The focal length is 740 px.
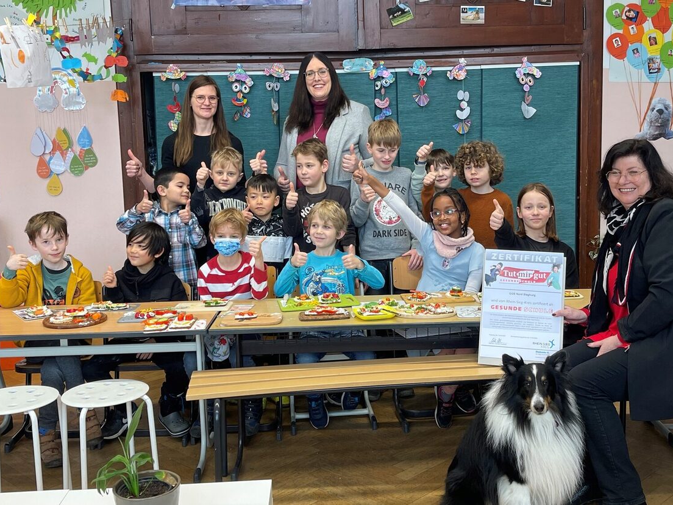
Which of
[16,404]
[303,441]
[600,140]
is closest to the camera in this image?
[16,404]

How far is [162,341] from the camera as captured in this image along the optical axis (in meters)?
3.70

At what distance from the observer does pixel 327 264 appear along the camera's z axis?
366 centimetres

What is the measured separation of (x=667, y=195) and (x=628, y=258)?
0.86 ft

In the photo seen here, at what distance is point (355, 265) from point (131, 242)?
110 cm

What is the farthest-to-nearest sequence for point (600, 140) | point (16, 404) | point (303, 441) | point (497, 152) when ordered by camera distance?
1. point (600, 140)
2. point (497, 152)
3. point (303, 441)
4. point (16, 404)

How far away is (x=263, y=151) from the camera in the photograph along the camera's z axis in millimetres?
4368

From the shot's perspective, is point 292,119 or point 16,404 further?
point 292,119

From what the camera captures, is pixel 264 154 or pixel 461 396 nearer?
pixel 461 396

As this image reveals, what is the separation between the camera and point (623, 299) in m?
2.68

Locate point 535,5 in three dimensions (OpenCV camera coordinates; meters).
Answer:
(1.34, -1.66, 4.94)

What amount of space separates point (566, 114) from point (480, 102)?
1.98ft

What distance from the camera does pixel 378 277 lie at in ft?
12.1

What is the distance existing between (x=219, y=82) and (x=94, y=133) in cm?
92

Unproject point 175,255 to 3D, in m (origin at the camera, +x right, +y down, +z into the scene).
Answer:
(-0.89, 0.02, 4.06)

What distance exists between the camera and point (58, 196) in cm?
508

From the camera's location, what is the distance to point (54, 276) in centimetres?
373

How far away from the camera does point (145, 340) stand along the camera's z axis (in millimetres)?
3861

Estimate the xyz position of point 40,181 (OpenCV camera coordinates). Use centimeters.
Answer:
(-204, -49, 507)

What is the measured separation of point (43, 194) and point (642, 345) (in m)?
4.05

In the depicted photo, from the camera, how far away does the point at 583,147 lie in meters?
5.09

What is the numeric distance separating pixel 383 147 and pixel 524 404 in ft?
6.69

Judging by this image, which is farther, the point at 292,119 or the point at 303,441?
the point at 292,119
